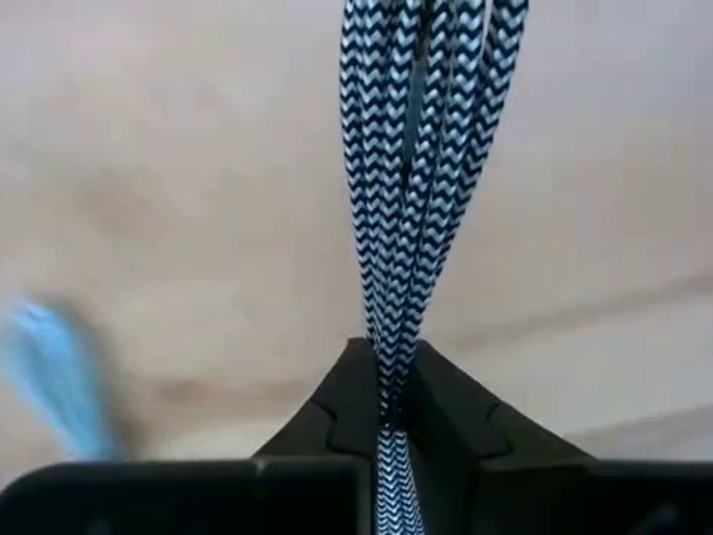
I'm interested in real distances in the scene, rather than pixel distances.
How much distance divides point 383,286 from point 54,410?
7.04 inches

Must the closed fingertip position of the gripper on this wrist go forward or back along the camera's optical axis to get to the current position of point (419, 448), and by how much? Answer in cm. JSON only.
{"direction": "back", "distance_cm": 2.7}

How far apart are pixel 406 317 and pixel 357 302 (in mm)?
80

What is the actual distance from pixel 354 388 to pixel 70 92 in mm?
157

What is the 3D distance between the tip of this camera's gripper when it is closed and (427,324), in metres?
0.061

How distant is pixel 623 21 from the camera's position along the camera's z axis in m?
0.141

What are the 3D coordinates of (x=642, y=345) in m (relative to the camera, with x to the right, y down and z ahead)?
(0.094, 0.026, 0.159)

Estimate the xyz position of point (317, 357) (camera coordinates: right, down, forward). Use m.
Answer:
(-0.015, 0.033, 0.175)

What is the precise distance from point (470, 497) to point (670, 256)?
12.9 cm

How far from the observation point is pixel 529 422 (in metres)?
0.069

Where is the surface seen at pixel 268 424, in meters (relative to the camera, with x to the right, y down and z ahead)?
(-0.034, 0.061, 0.184)

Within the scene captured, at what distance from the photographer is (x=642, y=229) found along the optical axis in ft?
0.498

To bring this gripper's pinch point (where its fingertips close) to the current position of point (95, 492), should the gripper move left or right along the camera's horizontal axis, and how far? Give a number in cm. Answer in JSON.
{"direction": "left", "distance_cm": 2.6}

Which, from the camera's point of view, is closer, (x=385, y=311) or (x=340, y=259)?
(x=385, y=311)

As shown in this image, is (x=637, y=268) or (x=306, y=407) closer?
(x=306, y=407)

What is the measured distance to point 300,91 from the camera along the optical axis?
157mm

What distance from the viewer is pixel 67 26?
0.162 meters

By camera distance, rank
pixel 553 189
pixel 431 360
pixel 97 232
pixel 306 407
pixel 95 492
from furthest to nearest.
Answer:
pixel 97 232 → pixel 553 189 → pixel 431 360 → pixel 306 407 → pixel 95 492

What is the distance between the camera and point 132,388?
188 mm

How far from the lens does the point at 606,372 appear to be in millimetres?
163

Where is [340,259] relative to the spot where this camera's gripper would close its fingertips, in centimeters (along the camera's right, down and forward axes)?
(-1.2, -2.3, 5.7)

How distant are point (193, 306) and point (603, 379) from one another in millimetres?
146

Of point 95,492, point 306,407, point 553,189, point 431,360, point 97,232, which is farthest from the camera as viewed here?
point 97,232

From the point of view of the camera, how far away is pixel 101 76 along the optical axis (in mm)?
164

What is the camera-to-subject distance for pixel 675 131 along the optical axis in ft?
0.476

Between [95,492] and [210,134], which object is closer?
[95,492]
